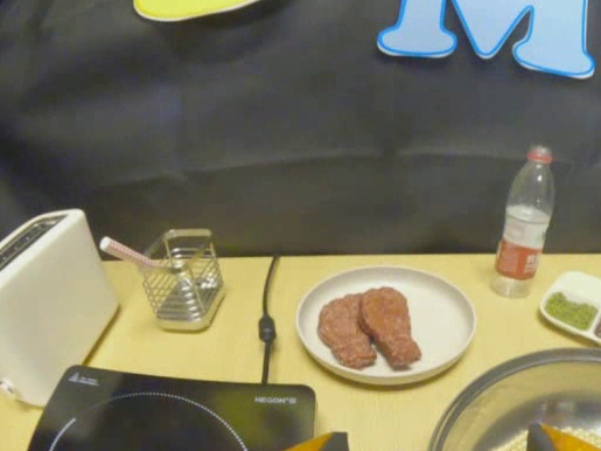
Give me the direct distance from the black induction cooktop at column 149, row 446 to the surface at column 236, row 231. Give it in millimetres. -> 456
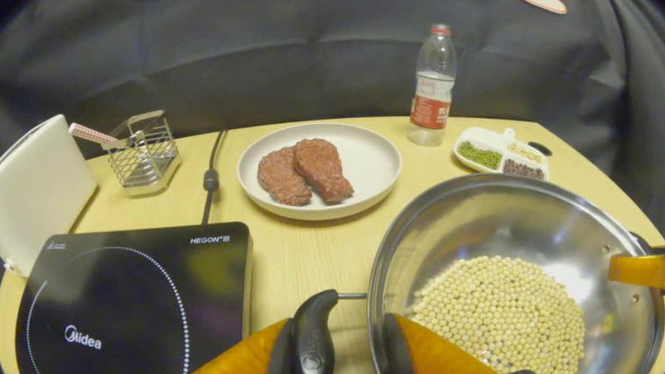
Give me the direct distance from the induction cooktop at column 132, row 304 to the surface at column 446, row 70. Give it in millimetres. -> 486
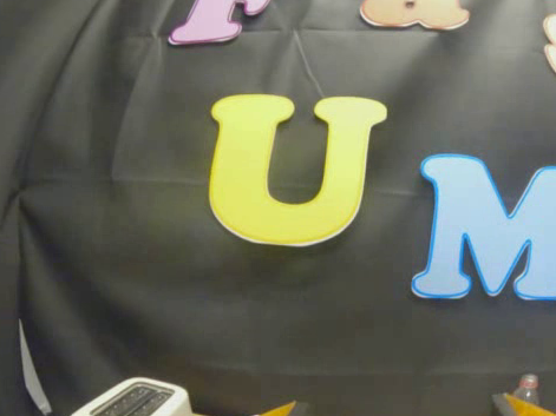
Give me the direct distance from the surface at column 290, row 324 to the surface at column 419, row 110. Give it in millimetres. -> 567
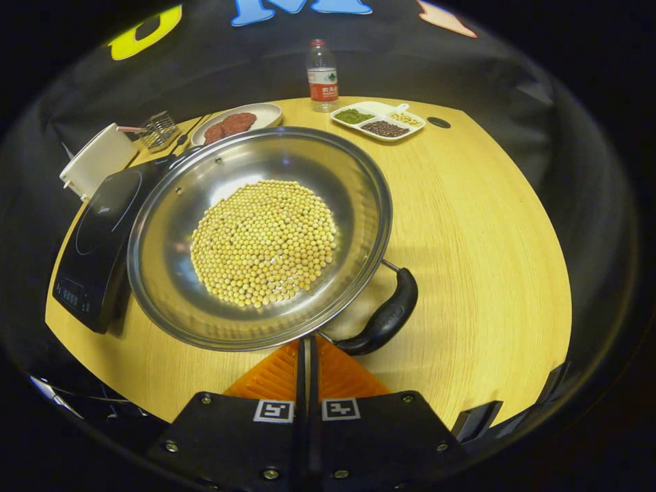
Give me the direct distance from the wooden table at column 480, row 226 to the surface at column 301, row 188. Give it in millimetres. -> 236
